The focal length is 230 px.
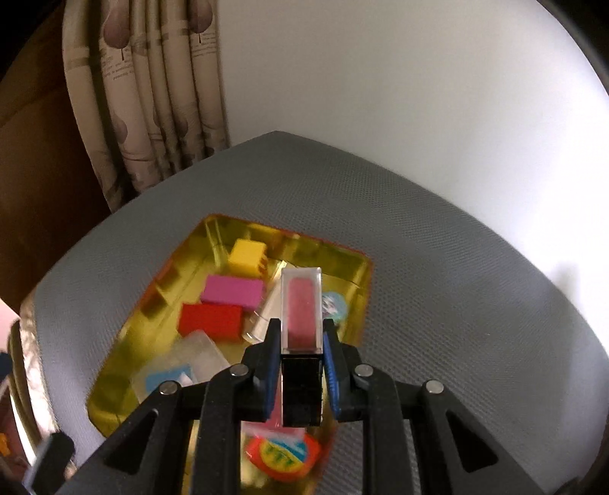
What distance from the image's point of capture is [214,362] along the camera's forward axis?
0.18 meters

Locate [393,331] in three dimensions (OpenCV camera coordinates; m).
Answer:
(0.103, 0.078, 0.239)

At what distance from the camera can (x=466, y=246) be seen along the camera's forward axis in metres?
0.33

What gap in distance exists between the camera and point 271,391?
7.4 centimetres

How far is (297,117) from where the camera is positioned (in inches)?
19.87

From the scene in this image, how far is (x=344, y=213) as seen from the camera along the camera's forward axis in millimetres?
355

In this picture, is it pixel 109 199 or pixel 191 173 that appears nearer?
pixel 191 173

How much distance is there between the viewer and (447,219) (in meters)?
0.37

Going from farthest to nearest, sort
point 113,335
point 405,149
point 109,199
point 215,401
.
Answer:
point 109,199
point 405,149
point 113,335
point 215,401

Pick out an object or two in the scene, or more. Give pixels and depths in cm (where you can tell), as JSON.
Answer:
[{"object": "round red-rimmed sticker", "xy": [284, 455]}, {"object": "tin", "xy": [362, 267], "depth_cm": 23.5}, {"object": "curtain", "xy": [152, 95], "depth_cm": 44.4}, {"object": "lipstick", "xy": [301, 312], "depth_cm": 11.2}]

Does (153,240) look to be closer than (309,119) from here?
Yes

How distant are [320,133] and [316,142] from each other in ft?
0.08

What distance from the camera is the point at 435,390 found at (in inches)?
2.43

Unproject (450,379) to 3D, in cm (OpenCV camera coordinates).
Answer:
(16.8, 13.2, 20.0)

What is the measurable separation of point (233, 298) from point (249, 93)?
2.012 ft

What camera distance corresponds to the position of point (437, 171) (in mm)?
374

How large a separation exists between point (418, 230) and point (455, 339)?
0.18m
